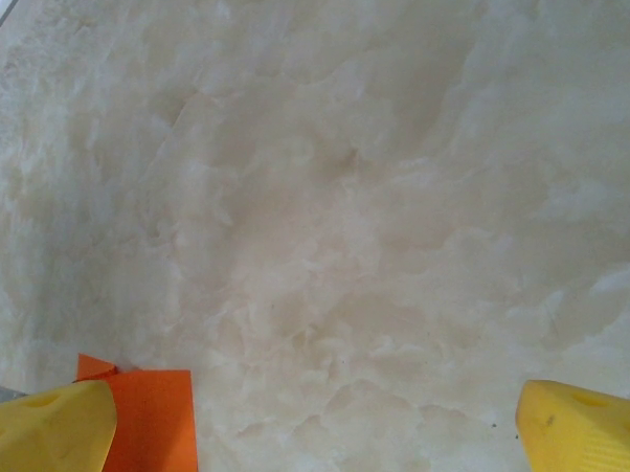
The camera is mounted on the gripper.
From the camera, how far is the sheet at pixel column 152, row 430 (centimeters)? It's roughly 26.6 centimeters from the lens.
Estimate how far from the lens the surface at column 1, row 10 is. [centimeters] About 47.1 centimeters from the camera.
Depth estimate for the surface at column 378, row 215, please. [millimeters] It's about 187 millimeters away.
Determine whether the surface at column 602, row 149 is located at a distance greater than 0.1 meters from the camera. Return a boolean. true
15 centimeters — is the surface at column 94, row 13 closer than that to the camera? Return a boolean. false
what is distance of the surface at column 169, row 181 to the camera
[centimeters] I'd say 27.6 centimeters.
